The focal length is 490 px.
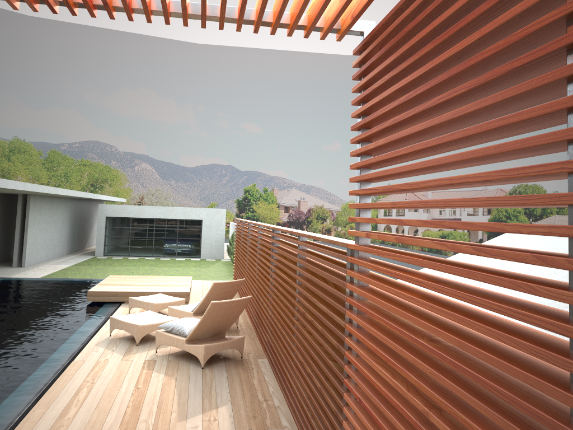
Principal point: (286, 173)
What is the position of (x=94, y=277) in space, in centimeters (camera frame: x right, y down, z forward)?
(-691, 377, 1784)

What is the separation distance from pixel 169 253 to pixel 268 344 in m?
21.5

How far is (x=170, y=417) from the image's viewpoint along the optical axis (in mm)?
4617

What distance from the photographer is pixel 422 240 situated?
214 cm

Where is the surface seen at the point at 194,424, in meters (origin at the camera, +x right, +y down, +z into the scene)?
(-0.83, 2.26, 4.44)

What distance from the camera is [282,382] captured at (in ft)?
17.5

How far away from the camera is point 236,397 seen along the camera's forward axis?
16.8 ft

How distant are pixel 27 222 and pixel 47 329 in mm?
14379

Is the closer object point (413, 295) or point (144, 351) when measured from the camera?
point (413, 295)

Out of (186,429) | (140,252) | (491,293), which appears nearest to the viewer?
(491,293)

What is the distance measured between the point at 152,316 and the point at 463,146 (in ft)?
21.8

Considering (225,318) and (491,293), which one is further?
(225,318)

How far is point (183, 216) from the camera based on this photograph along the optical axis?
27.2 metres

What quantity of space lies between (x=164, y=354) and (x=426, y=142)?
18.3ft

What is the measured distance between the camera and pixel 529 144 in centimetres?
146

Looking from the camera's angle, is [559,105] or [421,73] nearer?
[559,105]

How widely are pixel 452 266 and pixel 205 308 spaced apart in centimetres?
667

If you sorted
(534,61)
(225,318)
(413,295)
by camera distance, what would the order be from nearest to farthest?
1. (534,61)
2. (413,295)
3. (225,318)

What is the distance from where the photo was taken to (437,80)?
2068 mm

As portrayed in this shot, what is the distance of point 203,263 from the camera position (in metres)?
24.7

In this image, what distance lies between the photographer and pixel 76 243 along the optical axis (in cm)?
2827

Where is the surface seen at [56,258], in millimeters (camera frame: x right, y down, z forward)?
(-11318, 4182, 24364)

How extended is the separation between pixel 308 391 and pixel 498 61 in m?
3.29
